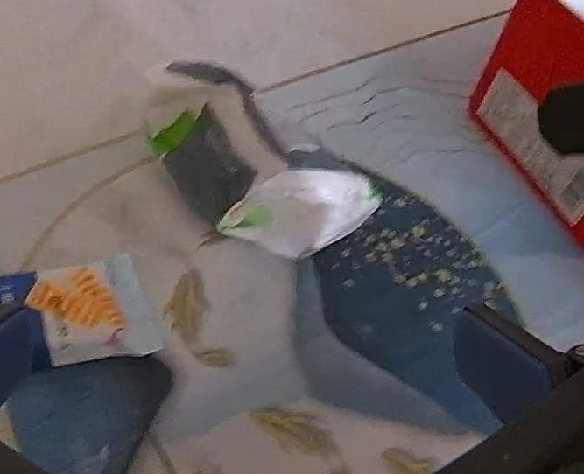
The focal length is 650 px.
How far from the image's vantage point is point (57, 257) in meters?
0.289

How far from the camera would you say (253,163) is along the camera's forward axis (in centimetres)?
27.8

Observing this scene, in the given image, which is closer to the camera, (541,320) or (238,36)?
(541,320)

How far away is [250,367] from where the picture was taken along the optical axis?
279 mm

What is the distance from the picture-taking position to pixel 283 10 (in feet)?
1.462

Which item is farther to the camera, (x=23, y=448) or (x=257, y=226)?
(x=257, y=226)

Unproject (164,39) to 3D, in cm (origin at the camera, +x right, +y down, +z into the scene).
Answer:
(-8.1, -12.5, 39.9)

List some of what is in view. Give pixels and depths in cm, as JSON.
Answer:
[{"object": "crumpled white-and-green wrapper", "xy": [251, 174], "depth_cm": 28.2}, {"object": "printed mat", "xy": [391, 272], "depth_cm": 32.7}, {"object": "small blue-and-orange packet", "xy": [67, 307], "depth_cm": 25.9}]

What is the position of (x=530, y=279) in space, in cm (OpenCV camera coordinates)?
(13.0, 2.5, 34.3)

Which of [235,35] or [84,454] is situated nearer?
[84,454]

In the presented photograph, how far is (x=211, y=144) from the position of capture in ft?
0.994

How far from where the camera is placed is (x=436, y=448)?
0.274 m

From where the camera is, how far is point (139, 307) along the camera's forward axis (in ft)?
0.908

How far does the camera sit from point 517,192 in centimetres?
38.4

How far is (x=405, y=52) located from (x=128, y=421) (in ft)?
1.049

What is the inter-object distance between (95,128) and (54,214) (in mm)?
62

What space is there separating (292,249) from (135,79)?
0.148 m

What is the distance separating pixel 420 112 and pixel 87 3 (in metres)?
0.232
